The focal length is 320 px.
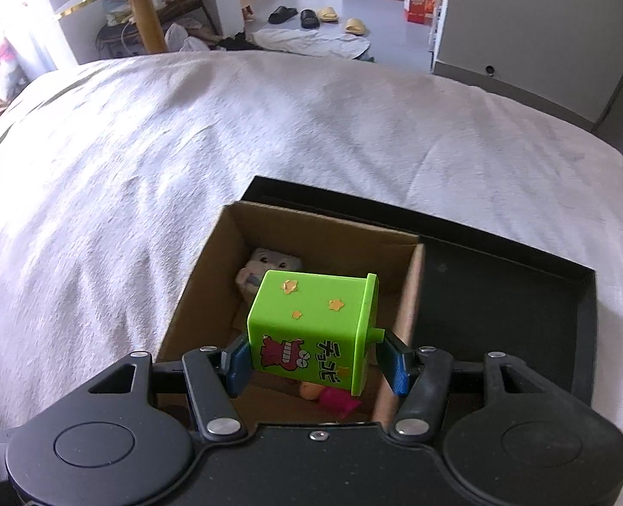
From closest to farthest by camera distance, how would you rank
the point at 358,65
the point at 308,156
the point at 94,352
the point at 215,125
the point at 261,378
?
the point at 261,378
the point at 94,352
the point at 308,156
the point at 215,125
the point at 358,65

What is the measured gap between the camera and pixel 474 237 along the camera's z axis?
0.304m

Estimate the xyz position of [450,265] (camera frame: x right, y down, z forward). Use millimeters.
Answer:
(145, 13, 311)

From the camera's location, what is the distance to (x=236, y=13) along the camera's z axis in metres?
1.448

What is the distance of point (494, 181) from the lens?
376 millimetres

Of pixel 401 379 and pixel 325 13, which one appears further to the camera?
pixel 325 13

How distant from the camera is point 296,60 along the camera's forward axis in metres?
0.542

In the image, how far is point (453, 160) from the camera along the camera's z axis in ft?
1.306

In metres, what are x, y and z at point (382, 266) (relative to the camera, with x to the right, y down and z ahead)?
(0.056, 0.011, 0.250)

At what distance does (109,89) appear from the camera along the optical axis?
1.944 feet

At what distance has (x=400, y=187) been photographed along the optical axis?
380 mm

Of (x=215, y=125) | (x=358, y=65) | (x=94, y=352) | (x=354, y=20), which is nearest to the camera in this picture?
(x=94, y=352)

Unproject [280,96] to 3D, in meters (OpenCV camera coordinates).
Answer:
(-0.052, -0.261, 0.486)

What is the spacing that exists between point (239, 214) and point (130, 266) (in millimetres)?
189

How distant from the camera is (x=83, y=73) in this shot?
0.678 m

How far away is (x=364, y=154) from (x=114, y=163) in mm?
401

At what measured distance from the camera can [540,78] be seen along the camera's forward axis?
41.60 inches

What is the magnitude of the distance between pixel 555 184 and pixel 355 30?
1604 millimetres

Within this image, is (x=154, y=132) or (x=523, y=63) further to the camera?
(x=523, y=63)

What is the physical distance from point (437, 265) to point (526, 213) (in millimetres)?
169

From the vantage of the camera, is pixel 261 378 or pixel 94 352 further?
pixel 94 352

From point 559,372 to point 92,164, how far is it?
74.2 cm

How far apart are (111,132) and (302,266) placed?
0.502m
